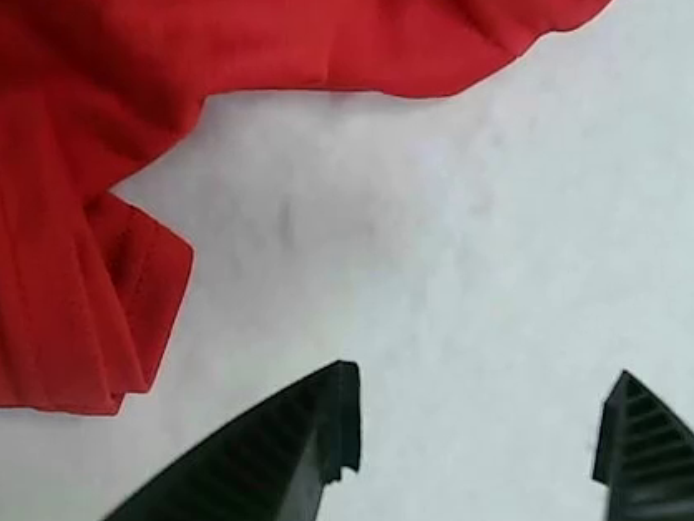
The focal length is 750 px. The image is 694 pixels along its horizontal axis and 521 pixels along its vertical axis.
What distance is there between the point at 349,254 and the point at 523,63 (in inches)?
2.71

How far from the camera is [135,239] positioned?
0.159 m

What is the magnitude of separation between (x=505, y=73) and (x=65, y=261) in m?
0.117

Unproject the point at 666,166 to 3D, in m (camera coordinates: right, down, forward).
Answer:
(0.086, -0.025, 0.197)

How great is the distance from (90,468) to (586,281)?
5.07 inches

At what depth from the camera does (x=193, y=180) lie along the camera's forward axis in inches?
7.21

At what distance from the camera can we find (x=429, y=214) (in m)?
0.188

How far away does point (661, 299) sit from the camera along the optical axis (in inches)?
7.60

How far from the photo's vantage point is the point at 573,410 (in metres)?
0.187

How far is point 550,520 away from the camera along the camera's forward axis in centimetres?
18.3

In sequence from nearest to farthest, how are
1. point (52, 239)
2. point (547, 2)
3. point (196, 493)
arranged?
point (196, 493) < point (52, 239) < point (547, 2)

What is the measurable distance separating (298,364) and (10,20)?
9.7 centimetres

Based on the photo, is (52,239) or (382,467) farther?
(382,467)

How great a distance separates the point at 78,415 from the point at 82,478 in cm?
1.4

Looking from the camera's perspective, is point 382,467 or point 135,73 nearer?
point 135,73

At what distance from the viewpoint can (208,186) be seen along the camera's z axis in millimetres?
183

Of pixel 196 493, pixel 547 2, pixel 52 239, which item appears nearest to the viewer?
pixel 196 493

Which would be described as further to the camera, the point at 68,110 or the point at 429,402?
the point at 429,402

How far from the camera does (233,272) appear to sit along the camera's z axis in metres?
0.182

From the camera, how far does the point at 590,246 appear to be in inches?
7.58

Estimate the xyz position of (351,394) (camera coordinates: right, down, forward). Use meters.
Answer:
(0.001, 0.023, 0.127)

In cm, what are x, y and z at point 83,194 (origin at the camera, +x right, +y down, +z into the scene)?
(-5.4, -1.3, 16.0)

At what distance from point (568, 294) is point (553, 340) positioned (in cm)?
1.3
